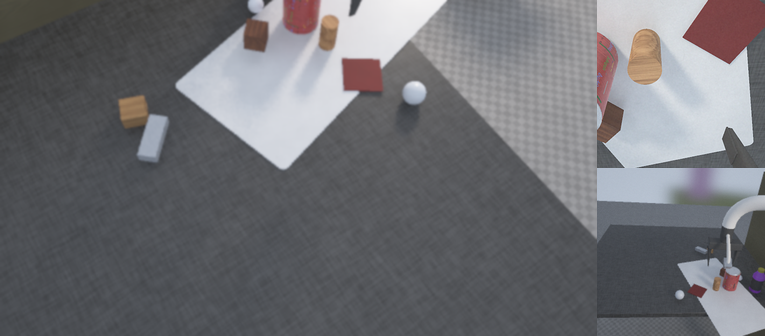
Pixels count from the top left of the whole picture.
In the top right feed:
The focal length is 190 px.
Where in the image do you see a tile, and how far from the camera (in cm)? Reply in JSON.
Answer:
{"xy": [728, 21], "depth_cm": 23.4}

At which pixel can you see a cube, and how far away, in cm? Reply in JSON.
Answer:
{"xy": [609, 123], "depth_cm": 26.4}

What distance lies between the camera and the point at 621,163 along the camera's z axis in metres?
0.401

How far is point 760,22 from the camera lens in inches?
9.48

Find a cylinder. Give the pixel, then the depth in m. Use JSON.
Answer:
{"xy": [645, 57], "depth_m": 0.178}

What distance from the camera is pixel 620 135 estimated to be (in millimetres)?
342

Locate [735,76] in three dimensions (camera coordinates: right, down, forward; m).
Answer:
(0.077, -0.011, 0.288)

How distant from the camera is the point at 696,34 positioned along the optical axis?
0.783ft

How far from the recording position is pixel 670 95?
29.7 cm

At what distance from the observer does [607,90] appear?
0.184m

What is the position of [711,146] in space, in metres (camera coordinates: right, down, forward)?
(0.059, 0.124, 0.389)

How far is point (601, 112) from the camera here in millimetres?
161

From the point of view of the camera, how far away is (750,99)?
320 millimetres

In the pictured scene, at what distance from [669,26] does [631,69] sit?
0.080 m
